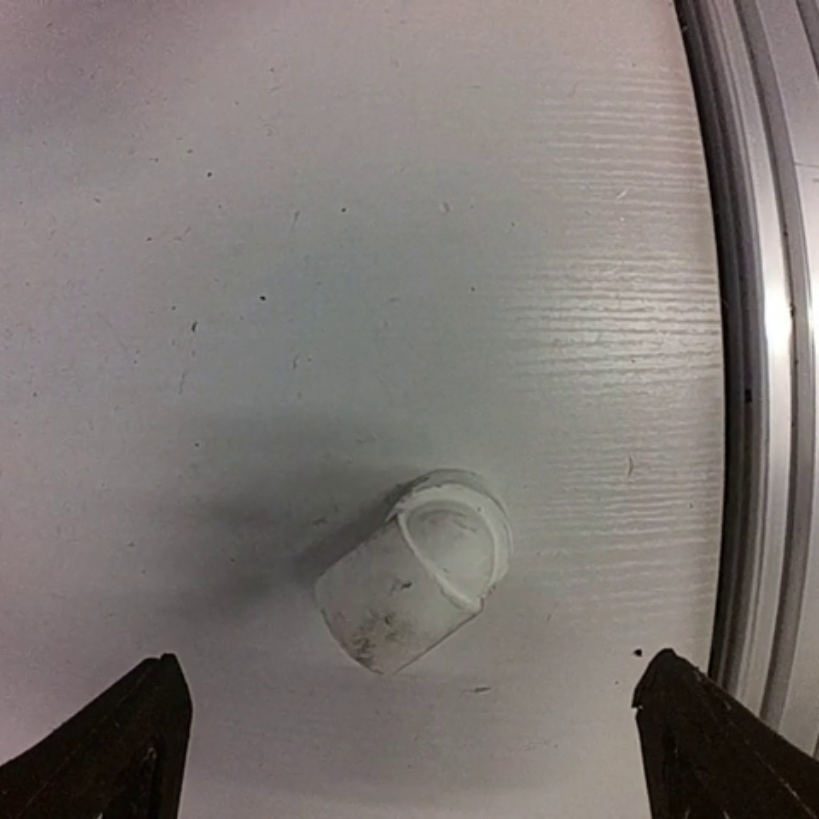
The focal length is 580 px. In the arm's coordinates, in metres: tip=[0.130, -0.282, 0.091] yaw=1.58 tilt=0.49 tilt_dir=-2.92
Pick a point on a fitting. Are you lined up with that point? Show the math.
Fitting: at (410, 589)
Going straight down, the gripper lands at: (440, 623)
Offset right in the picture ≈ -0.008 m
Offset up in the picture ≈ 0.009 m
Picture right, in the arm's axes = (cos(yaw), sin(yaw)) = (cos(1.58), sin(1.58)) = (-0.009, 1.000)
Picture up, in the arm's axes = (-sin(yaw), cos(yaw)) = (-1.000, -0.009)
Move = offset right * picture right + offset up * picture up = -0.008 * (-0.009, 1.000) + 0.009 * (-1.000, -0.009) = (-0.009, -0.008) m
New position = tip + move = (0.130, -0.282) + (-0.009, -0.008) = (0.121, -0.290) m
Distance to move = sqrt((-0.009)^2 + (-0.008)^2) = 0.012 m
Lined up (within 0.02 m)? 0.012 < 0.02, so yes
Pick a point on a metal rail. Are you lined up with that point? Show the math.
Metal rail: at (809, 374)
Going straight down, the gripper lands at: (440, 623)
Offset right in the picture ≈ 0.120 m
Offset up in the picture ≈ 0.062 m
Picture right, in the arm's axes = (cos(yaw), sin(yaw)) = (cos(1.58), sin(1.58)) = (-0.009, 1.000)
Picture up, in the arm's axes = (-sin(yaw), cos(yaw)) = (-1.000, -0.009)
Move = offset right * picture right + offset up * picture up = 0.120 * (-0.009, 1.000) + 0.062 * (-1.000, -0.009) = (-0.063, 0.119) m
New position = tip + move = (0.130, -0.282) + (-0.063, 0.119) = (0.067, -0.163) m
Distance to move = sqrt((-0.063)^2 + 0.119^2) = 0.135 m
Lined up (within 0.02 m)? 0.135 >= 0.02, so no
